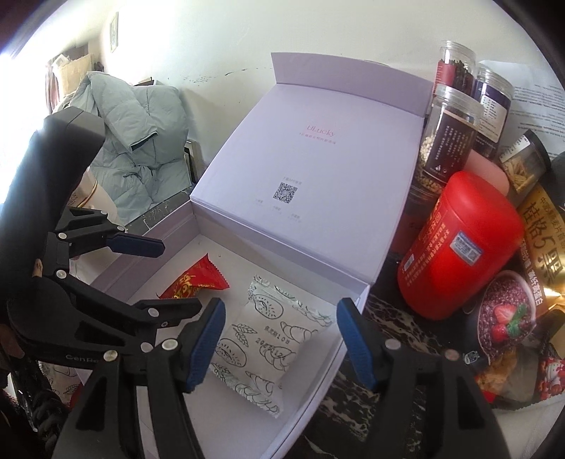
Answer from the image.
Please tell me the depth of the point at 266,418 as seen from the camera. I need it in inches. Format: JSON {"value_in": 5.5}
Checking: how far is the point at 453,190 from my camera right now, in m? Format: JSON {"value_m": 0.144}
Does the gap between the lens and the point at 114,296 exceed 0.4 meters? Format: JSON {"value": false}
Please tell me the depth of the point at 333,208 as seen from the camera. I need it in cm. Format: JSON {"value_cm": 19.5}
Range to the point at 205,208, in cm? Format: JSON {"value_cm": 23.5}
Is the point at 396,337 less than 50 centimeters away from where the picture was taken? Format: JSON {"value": true}
